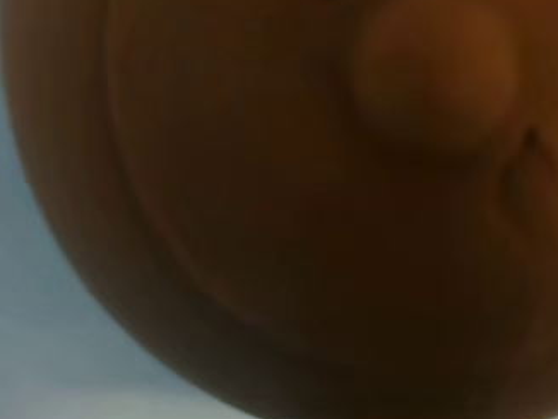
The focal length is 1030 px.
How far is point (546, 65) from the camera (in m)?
0.096
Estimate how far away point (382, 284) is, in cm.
9.9
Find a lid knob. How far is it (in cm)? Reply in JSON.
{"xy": [439, 67], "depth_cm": 9.4}
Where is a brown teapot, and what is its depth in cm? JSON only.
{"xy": [406, 146], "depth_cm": 9.6}
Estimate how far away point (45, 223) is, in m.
0.158
